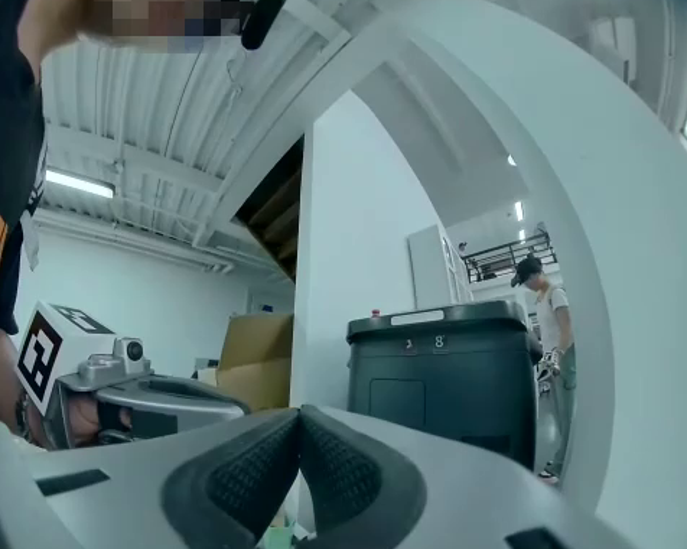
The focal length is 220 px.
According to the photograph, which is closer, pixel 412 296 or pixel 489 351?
pixel 489 351

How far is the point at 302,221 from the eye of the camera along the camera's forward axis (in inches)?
40.77

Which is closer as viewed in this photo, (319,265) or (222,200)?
(319,265)

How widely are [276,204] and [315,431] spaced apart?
2.31 metres

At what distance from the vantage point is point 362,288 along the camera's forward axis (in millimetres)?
1145

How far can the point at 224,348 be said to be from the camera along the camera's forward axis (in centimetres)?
70.7

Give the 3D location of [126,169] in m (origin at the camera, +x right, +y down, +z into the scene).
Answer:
(-2.099, -1.143, 1.413)

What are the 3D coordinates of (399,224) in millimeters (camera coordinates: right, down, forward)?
(463, -413, 1801)

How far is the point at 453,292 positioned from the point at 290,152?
1.72 m

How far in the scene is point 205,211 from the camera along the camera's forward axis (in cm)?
220.4

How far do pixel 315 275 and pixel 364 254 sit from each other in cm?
43.0

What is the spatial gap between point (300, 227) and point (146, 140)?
180.1 centimetres

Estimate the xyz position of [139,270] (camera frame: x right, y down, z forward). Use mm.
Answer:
(-2922, -124, 2296)

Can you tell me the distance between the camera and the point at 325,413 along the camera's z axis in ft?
0.29

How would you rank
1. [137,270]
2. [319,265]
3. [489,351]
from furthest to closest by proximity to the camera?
[137,270] > [319,265] > [489,351]

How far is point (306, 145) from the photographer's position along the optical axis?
130.0 cm

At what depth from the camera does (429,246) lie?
1.67 m

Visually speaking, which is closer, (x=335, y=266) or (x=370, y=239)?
(x=335, y=266)

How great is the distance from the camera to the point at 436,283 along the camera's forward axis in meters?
1.53

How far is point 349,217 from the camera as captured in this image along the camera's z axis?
4.097ft

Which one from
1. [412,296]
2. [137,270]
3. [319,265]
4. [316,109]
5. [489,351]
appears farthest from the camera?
[137,270]

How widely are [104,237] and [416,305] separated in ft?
12.48

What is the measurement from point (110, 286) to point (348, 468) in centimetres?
365.2
